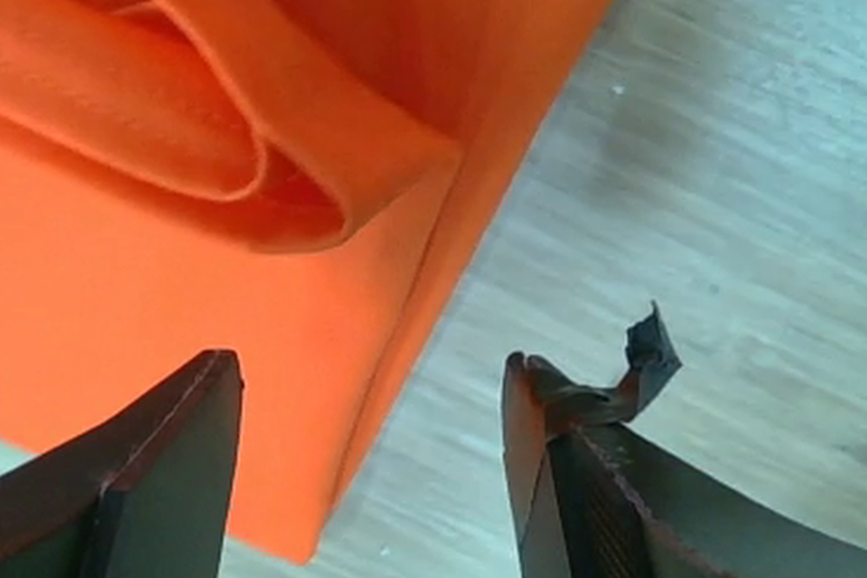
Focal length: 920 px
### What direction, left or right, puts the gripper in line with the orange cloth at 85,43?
left

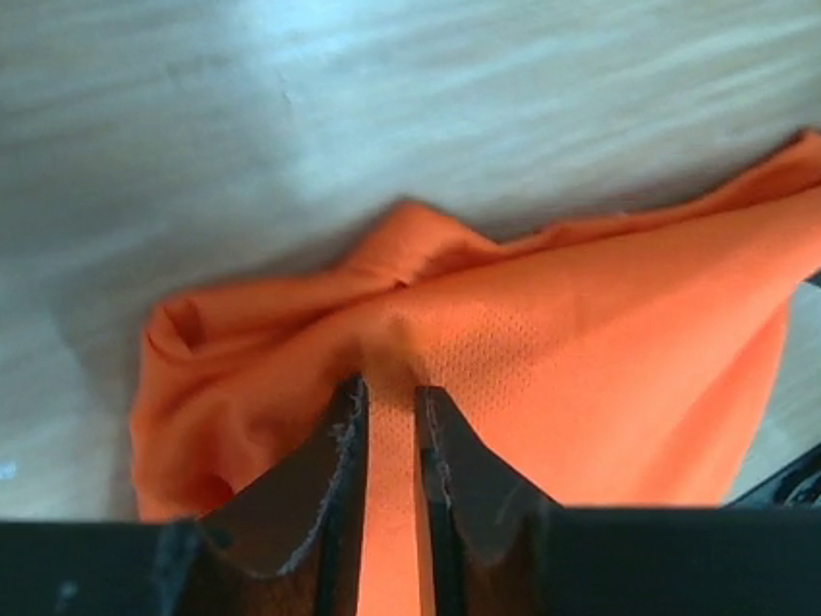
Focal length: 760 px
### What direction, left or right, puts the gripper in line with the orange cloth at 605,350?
right

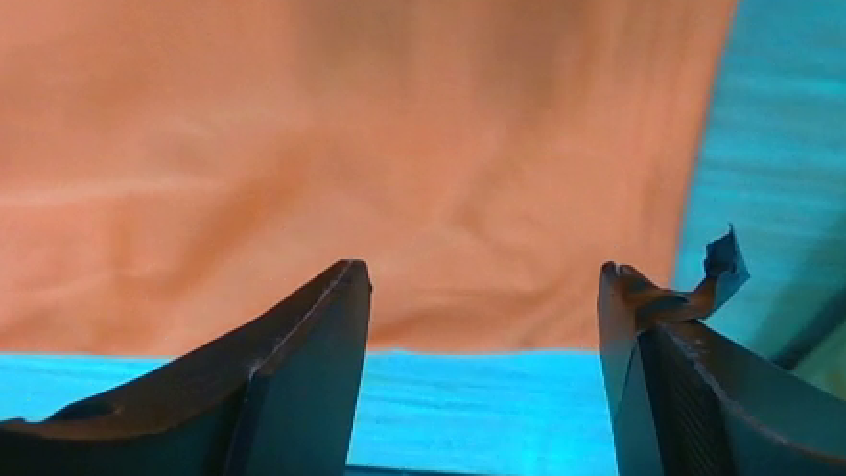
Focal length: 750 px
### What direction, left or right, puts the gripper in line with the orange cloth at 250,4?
left

